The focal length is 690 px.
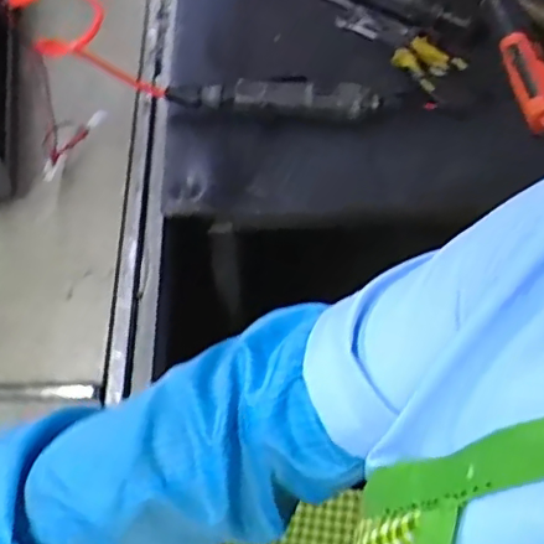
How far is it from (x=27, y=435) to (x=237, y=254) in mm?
409

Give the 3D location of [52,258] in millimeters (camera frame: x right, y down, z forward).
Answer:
(-216, -14, 667)

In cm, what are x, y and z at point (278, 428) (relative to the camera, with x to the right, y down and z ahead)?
(0.3, 8.1, 36.4)

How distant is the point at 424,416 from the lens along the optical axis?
31.9 centimetres

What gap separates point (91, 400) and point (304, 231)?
0.281 metres

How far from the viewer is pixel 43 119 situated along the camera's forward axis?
70.2cm

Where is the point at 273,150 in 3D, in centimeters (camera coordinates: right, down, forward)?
(0.1, -12.6, 71.1)

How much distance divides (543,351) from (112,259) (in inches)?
18.72

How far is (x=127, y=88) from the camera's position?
0.734m

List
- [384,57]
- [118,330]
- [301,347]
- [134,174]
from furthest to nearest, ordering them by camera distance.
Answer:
1. [384,57]
2. [134,174]
3. [118,330]
4. [301,347]

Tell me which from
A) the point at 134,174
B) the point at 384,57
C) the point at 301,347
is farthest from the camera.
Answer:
the point at 384,57

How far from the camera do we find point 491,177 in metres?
0.709

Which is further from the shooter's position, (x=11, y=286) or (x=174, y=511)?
(x=11, y=286)

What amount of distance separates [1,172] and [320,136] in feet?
1.045

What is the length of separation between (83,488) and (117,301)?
29.2 cm

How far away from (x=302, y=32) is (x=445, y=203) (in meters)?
0.287

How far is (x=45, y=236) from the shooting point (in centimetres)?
69.2

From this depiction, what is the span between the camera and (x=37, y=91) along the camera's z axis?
2.225ft

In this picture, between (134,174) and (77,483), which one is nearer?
(77,483)

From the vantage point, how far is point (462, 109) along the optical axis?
73.1 centimetres

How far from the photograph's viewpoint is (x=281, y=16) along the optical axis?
2.728 ft

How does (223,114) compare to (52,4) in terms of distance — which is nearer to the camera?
(223,114)

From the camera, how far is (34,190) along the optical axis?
0.735 meters
